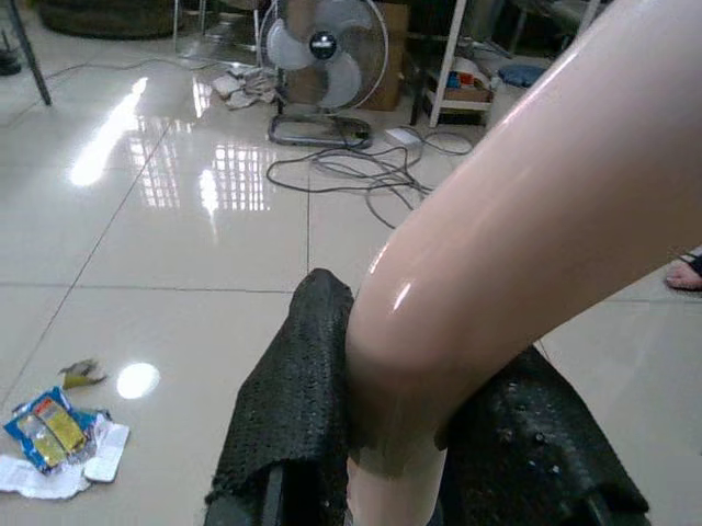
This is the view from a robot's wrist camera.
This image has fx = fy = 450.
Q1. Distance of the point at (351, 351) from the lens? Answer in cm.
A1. approximately 6.5 cm

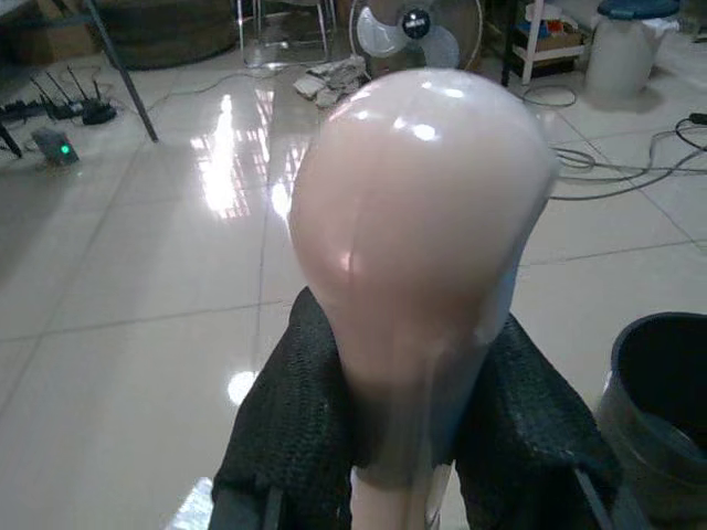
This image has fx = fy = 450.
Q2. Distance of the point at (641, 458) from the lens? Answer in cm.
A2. approximately 58.1 cm

